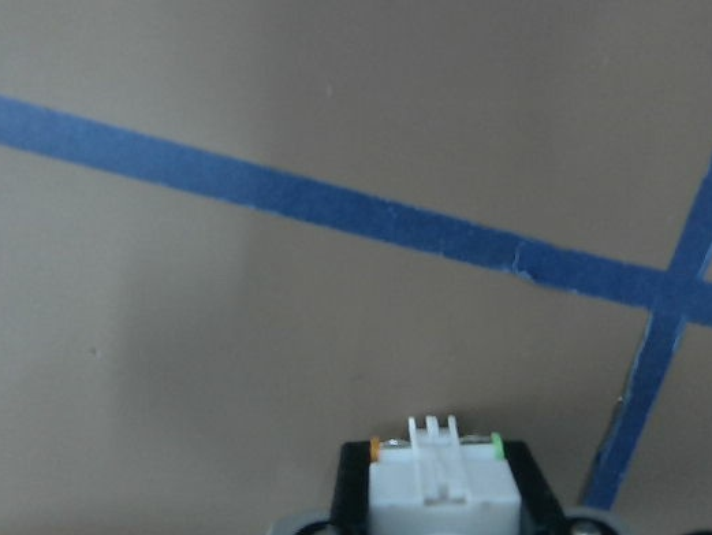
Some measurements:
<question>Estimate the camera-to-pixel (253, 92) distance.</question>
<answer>In this image, the depth of pixel (253, 92) is roughly 13.6 cm.</answer>
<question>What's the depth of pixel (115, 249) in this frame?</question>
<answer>Looking through the camera, pixel (115, 249) is about 14.3 cm away.</answer>
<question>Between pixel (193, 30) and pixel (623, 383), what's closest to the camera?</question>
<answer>Looking at pixel (193, 30) and pixel (623, 383), the camera sits closer to pixel (193, 30).</answer>
